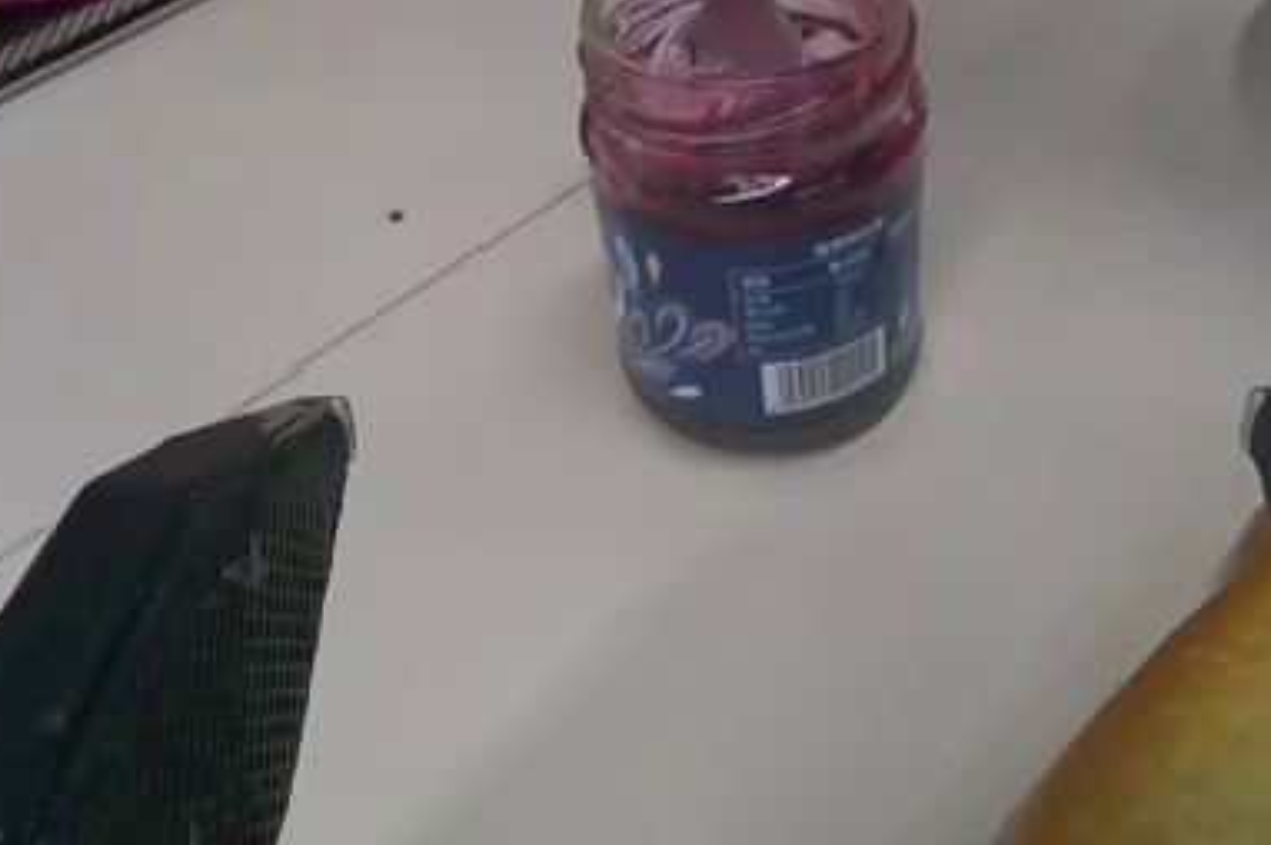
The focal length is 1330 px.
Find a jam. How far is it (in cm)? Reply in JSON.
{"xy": [756, 191], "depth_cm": 20.5}
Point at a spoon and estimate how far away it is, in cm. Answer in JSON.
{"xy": [736, 31], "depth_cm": 20.7}
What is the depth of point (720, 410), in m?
0.240
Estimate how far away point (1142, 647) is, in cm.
20.9
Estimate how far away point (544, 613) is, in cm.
22.4
